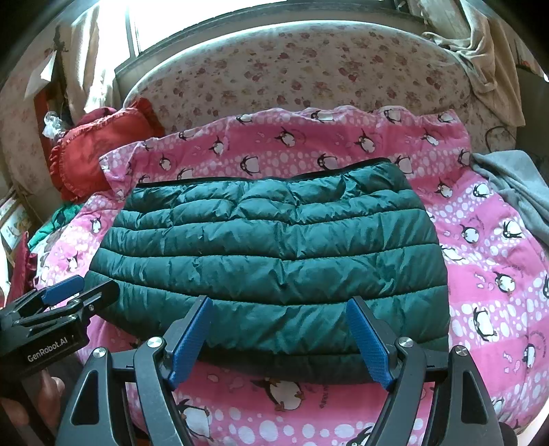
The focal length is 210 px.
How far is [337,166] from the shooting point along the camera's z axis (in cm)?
45.3

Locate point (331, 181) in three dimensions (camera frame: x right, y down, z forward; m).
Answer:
(0.071, -0.080, 0.261)

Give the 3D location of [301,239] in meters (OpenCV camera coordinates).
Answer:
(0.023, -0.004, 0.201)

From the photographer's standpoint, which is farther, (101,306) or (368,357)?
(101,306)

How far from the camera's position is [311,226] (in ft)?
0.704

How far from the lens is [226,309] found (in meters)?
0.164

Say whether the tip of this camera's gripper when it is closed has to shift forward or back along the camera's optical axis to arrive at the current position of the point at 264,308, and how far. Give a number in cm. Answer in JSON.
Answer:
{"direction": "forward", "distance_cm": 3.7}

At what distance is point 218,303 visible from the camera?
0.548ft

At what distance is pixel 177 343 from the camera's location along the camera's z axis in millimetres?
73

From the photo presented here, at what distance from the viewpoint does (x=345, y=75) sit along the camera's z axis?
40.0 cm

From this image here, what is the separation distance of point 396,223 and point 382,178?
8.0 centimetres

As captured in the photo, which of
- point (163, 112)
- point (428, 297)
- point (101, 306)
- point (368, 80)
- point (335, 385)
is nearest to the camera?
point (101, 306)

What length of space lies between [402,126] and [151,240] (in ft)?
1.861

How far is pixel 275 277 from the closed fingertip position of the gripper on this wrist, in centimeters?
4.8

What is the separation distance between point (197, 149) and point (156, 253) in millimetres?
417

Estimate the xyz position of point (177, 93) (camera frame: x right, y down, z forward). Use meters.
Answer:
(-0.319, -0.485, 0.503)

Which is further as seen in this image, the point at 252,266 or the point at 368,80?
the point at 368,80

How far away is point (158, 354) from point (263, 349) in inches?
3.98

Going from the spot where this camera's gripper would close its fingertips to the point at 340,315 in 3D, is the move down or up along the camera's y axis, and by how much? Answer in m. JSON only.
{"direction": "down", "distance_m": 0.021}

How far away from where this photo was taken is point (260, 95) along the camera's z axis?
464mm

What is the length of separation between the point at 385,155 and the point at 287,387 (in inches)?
19.26

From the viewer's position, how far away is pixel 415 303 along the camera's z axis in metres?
0.148

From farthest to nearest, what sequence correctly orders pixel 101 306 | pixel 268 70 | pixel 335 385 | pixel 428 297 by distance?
pixel 268 70 → pixel 335 385 → pixel 428 297 → pixel 101 306

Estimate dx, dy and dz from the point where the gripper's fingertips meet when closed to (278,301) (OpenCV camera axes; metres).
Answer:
(0.001, 0.011, 0.040)

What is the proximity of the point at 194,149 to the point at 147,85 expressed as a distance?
0.400 meters

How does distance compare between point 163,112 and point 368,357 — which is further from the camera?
point 163,112

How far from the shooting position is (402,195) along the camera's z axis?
0.222 m
